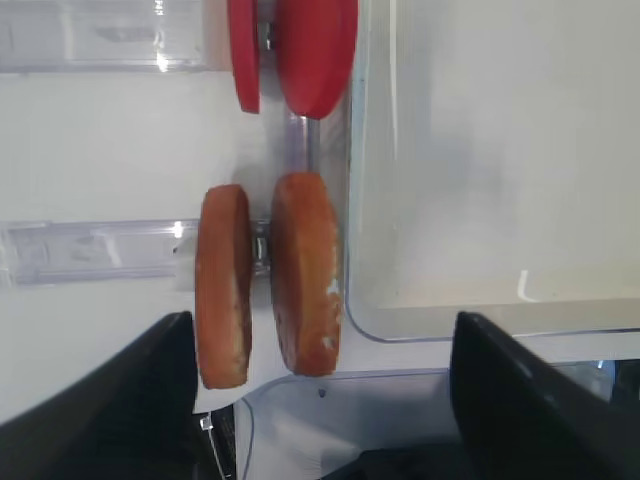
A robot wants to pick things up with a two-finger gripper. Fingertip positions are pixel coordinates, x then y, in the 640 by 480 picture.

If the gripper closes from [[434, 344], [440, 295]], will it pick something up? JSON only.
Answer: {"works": true}

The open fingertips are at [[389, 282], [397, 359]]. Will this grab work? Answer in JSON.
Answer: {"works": true}

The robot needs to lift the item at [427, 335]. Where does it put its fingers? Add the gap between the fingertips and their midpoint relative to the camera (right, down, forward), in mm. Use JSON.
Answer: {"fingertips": [[400, 281], [400, 359]], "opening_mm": 53, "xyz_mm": [49, 64, 302]}

